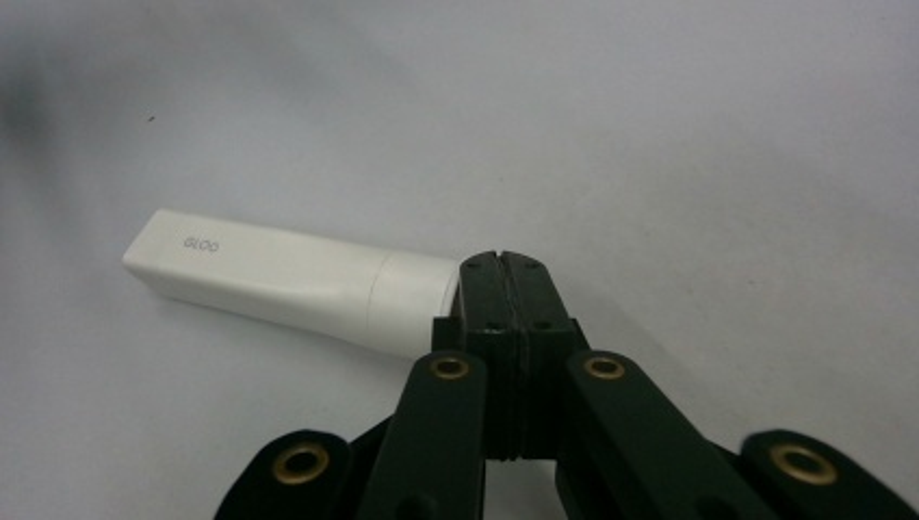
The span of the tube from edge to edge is 2.3 cm.
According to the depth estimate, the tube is 11.0 cm from the camera.
